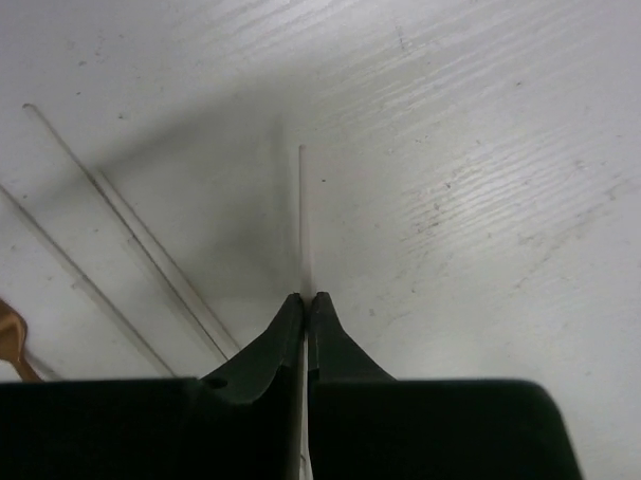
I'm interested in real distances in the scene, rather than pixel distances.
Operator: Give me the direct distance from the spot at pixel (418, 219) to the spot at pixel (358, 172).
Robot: 0.028 m
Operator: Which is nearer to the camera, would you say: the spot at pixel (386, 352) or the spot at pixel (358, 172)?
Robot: the spot at pixel (358, 172)
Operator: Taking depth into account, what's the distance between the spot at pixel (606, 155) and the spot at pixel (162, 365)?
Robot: 0.184 m
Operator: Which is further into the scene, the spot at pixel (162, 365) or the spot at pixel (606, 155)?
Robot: the spot at pixel (162, 365)
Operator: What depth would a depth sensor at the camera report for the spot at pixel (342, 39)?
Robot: 0.124 m
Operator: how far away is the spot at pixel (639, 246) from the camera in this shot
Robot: 0.155 m
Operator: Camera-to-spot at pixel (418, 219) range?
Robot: 0.148 m
